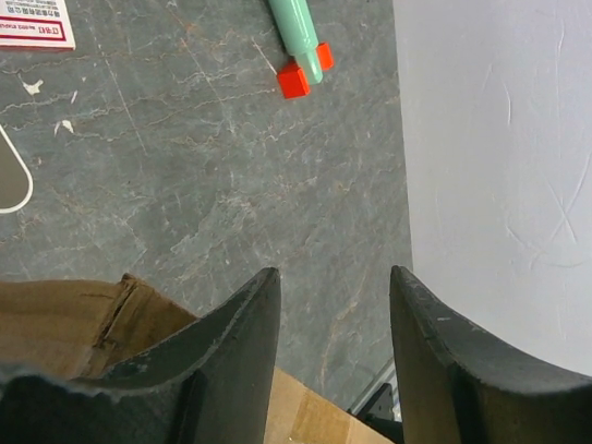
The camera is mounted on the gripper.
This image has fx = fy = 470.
Prompt: How much further from the lens than point (104,278) is point (311,45), in cm?
Response: Approximately 15.6 cm

Prompt: Which is further off, point (535,95) or point (420,298)?
Response: Point (535,95)

Prompt: Report the depth difference of point (119,25) with respect to point (237,414). Give it in cm.
Response: Approximately 21.4 cm

Prompt: How far off is point (156,120) from whoever took this picture, in cm?
Response: Approximately 32.7 cm

Prompt: how far away is point (156,120) from point (237,414)
Give it in cm.
Response: Approximately 27.3 cm

Prompt: I want to know how far point (104,278) is from point (119,25). Give it in cm.
Response: Approximately 15.7 cm

